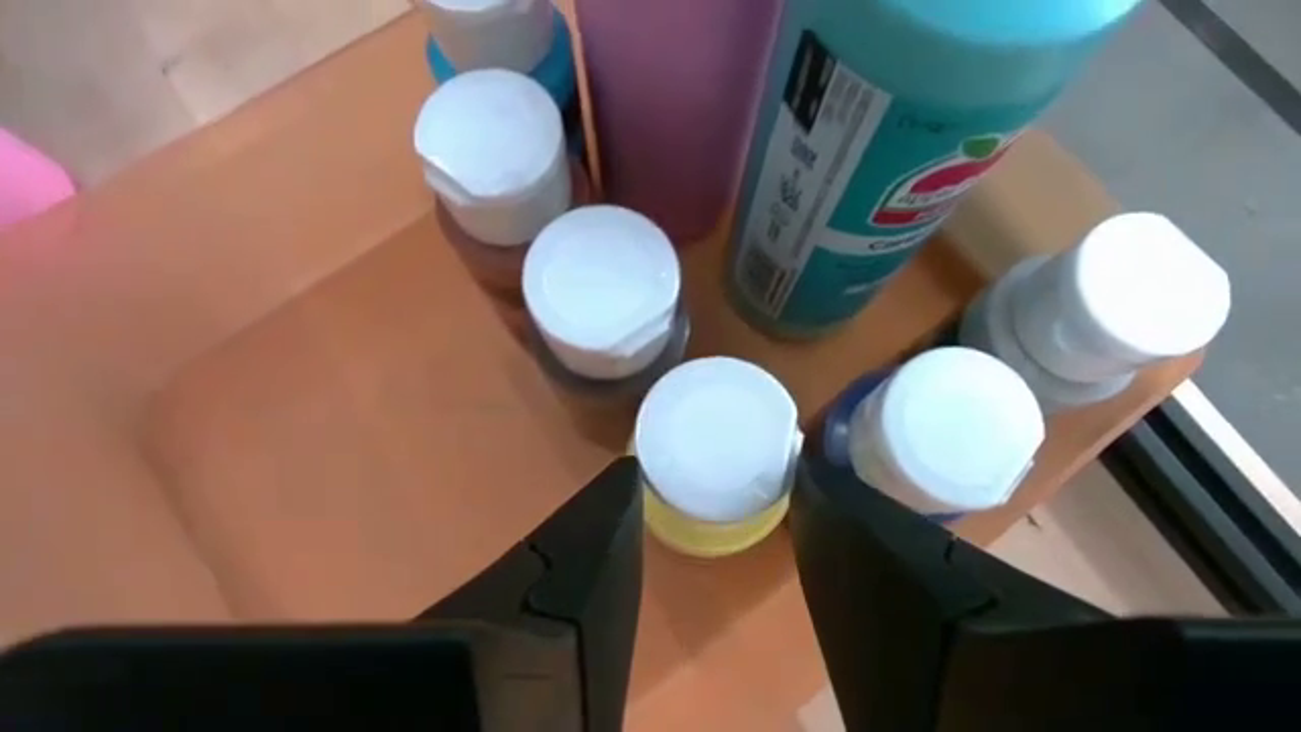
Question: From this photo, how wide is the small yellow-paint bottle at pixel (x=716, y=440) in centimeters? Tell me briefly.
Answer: Close to 2.5 cm.

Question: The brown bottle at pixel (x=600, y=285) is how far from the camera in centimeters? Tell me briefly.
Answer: 11.0 cm.

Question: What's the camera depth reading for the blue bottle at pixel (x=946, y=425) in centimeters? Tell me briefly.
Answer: Approximately 10.5 cm.

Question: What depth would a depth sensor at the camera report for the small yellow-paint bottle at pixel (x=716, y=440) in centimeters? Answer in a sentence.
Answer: It's roughly 10.1 cm from the lens.

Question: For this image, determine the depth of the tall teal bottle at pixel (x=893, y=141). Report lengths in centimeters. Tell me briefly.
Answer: 10.6 cm or so.

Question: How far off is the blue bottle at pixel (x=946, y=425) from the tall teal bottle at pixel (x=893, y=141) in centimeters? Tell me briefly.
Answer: Around 4.7 cm, point to point.

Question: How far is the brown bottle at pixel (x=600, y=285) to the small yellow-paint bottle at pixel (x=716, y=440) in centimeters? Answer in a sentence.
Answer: I get 3.2 cm.

